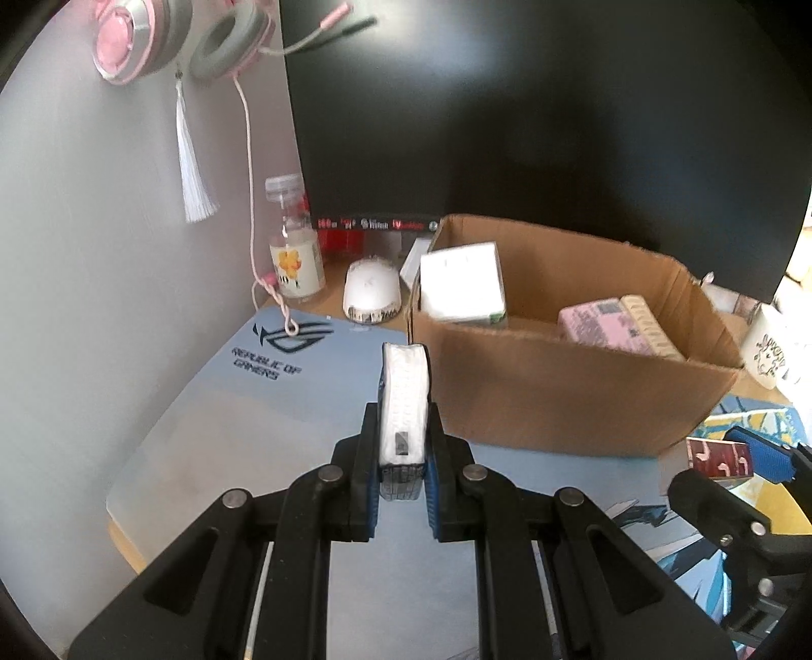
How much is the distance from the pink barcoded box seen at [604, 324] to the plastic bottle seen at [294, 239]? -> 30.5 centimetres
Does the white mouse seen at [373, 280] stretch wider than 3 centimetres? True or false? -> true
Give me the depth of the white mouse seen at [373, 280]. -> 32.3 centimetres
